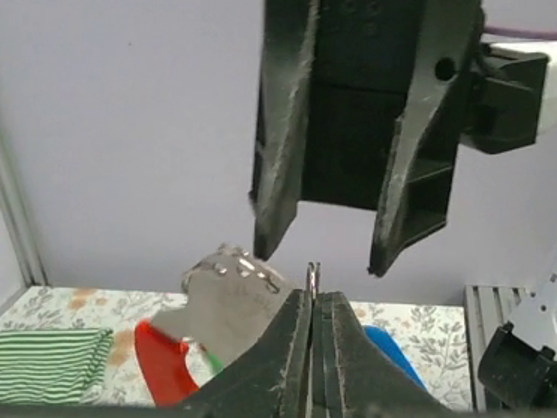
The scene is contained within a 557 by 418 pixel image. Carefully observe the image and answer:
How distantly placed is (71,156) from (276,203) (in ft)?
2.68

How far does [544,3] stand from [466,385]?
482 millimetres

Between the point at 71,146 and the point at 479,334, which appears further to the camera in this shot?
the point at 71,146

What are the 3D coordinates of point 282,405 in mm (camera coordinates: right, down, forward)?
(1, 26, 75)

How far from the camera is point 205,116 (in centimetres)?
85.6

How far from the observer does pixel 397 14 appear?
225mm

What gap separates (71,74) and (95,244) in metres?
0.28

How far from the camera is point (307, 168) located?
0.820ft

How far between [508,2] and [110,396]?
2.299 ft

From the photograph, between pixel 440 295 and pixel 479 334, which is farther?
pixel 440 295

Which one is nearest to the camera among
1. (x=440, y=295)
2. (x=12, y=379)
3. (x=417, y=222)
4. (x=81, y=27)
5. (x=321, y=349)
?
(x=321, y=349)

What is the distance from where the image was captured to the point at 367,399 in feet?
0.26

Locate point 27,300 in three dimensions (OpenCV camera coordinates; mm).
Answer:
(-403, 148, 963)

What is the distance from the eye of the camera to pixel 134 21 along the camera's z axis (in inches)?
32.25

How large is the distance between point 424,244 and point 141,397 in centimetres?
45.6

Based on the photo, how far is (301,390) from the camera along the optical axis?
0.08 metres

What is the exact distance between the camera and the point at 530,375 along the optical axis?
0.51 m

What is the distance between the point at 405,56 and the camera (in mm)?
228

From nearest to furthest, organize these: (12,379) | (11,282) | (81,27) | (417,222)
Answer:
(417,222), (12,379), (81,27), (11,282)

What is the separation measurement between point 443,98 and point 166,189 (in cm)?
75.7

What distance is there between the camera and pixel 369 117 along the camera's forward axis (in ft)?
0.78

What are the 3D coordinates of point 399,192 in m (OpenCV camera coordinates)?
(0.038, -0.005, 0.181)

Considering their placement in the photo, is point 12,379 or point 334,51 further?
point 12,379
